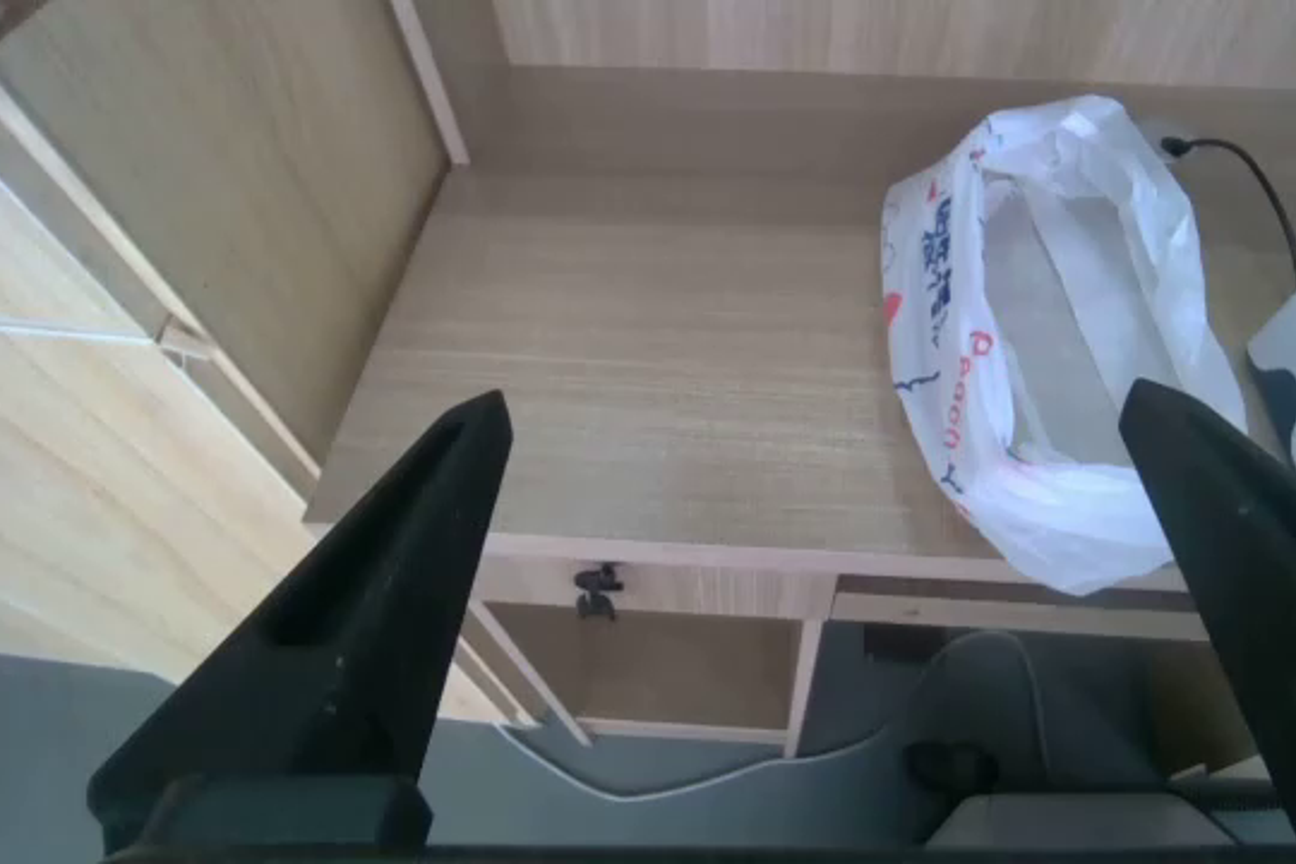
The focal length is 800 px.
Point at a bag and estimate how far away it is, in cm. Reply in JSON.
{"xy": [1045, 308], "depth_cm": 55.4}
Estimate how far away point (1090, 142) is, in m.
0.570
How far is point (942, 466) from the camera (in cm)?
43.3
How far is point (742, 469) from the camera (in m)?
0.485
